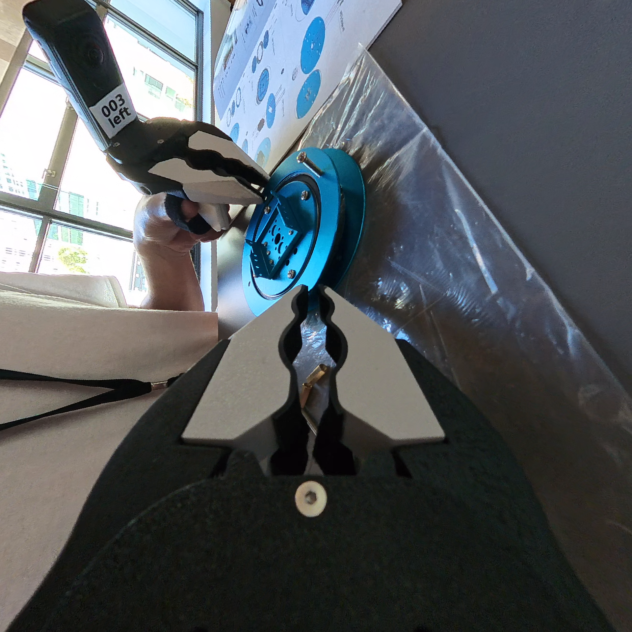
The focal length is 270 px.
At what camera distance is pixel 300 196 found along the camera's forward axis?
0.173 metres

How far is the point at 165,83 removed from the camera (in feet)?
8.612

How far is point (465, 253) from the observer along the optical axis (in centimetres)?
10.7

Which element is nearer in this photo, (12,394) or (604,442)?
(604,442)

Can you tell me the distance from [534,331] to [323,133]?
186 millimetres

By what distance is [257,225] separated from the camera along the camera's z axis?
214mm

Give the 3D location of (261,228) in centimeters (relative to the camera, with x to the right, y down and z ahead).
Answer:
(-4.2, -6.8, 20.7)

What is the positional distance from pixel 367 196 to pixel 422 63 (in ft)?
0.218

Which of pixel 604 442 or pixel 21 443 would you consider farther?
pixel 21 443

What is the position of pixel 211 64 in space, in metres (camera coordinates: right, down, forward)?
(-1.032, -2.496, 2.627)

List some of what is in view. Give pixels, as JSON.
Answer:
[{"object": "clear plastic bag", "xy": [444, 239]}]

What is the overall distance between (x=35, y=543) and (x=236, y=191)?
28.4 cm

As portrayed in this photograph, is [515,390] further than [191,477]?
Yes

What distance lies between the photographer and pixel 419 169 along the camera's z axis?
12.8 centimetres

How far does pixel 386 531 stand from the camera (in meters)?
0.045

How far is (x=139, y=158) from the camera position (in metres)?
0.227

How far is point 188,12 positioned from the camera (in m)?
3.209

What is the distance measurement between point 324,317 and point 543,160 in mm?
98
